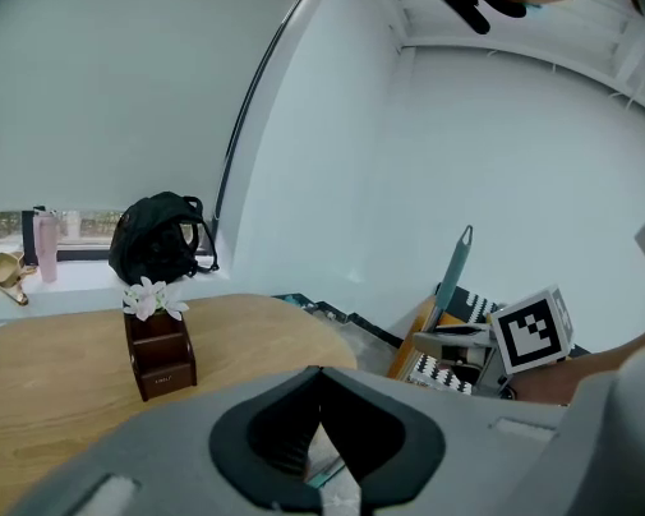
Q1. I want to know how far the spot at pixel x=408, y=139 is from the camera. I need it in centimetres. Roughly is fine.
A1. The camera is 139 centimetres from the spot at pixel x=408, y=139.

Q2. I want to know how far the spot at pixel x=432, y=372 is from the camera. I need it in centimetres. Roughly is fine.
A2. The camera is 72 centimetres from the spot at pixel x=432, y=372.

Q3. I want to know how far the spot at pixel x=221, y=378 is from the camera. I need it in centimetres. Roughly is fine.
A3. The camera is 30 centimetres from the spot at pixel x=221, y=378.

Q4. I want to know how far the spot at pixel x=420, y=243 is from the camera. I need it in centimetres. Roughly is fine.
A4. The camera is 136 centimetres from the spot at pixel x=420, y=243.

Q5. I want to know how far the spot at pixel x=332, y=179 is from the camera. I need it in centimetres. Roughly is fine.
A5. The camera is 124 centimetres from the spot at pixel x=332, y=179.

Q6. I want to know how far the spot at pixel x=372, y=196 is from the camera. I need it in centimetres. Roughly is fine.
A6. The camera is 156 centimetres from the spot at pixel x=372, y=196.

